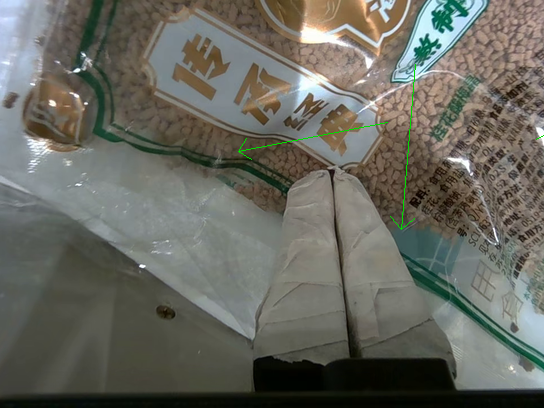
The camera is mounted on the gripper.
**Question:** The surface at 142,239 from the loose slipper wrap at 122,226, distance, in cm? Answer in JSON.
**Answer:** {"estimate_cm": 0.9}

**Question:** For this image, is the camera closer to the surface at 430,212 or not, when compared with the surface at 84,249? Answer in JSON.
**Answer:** {"estimate": true}

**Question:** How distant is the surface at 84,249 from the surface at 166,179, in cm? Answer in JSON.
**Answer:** {"estimate_cm": 5.6}

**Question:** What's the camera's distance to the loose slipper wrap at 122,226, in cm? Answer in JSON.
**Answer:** {"estimate_cm": 15.1}

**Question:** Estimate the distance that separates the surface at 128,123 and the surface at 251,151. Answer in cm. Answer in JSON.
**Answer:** {"estimate_cm": 4.4}

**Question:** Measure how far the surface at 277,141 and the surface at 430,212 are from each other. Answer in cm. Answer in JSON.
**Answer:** {"estimate_cm": 6.5}

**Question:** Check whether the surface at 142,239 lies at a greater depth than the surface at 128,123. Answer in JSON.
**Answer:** {"estimate": true}

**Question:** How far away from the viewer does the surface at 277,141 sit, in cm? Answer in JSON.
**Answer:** {"estimate_cm": 13.1}

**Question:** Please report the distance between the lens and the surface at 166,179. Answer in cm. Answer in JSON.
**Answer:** {"estimate_cm": 14.2}

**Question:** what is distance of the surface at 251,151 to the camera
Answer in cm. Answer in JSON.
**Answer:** {"estimate_cm": 13.3}

